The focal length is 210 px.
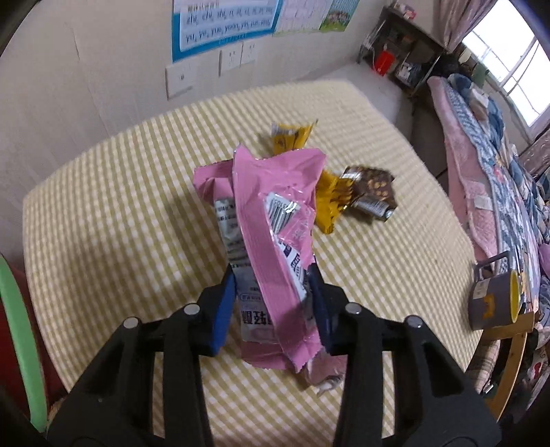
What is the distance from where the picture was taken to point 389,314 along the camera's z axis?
171 mm

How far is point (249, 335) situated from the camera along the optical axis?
11.0cm

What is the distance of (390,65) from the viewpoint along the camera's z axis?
1.448 metres

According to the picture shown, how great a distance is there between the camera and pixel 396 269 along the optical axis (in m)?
0.192

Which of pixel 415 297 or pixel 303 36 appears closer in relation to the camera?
pixel 415 297

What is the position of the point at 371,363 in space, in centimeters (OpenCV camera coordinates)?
(3.0, 4.5, 4.8)

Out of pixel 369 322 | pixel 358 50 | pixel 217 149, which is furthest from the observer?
pixel 358 50

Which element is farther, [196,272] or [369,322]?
[196,272]

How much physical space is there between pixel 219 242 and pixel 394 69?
2.387m

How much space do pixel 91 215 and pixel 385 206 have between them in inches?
10.99

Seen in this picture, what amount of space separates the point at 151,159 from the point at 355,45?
6.220 ft

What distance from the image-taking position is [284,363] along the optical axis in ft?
0.345

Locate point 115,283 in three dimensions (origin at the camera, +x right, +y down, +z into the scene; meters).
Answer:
(-0.125, 0.053, 0.128)

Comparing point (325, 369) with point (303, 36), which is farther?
point (303, 36)

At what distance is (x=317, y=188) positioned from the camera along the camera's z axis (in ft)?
0.546

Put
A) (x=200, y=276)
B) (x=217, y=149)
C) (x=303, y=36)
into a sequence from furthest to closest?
(x=303, y=36)
(x=217, y=149)
(x=200, y=276)

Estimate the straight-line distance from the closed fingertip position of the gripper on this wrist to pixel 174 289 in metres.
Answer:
0.077

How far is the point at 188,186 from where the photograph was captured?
175mm

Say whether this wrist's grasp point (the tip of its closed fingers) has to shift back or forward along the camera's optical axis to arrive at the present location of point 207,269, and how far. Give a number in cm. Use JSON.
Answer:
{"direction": "forward", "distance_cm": 2.2}

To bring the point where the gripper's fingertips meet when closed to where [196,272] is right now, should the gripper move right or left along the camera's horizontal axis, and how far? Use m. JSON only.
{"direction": "left", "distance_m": 0.058}

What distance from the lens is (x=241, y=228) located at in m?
0.098

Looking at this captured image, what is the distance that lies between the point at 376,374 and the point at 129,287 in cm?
16.7

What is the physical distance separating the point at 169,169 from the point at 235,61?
1.758 feet

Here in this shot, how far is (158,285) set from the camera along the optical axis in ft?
0.452

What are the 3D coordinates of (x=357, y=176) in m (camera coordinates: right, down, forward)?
(0.080, -0.038, 0.187)

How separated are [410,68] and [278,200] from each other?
2314 millimetres

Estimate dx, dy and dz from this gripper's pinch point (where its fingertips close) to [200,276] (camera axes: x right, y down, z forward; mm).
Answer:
(-54, 10, 19)
